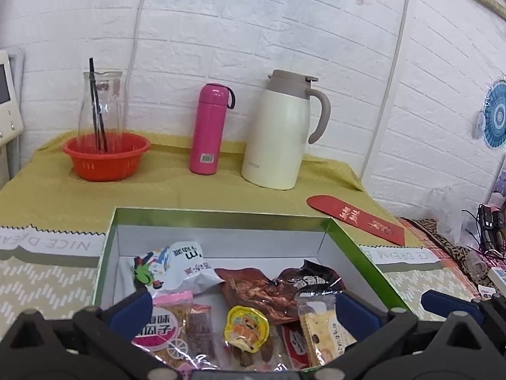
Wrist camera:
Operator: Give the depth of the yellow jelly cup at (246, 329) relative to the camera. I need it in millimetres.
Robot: 210 mm.
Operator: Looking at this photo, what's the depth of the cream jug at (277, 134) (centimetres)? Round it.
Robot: 58 cm.
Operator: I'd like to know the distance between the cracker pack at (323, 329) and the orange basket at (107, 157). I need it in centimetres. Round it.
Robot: 43 cm.
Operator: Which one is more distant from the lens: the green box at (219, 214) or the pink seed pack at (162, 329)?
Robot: The green box.
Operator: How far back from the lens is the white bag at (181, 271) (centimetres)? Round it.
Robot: 28 cm.
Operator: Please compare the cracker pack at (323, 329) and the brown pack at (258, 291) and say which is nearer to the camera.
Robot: The cracker pack.
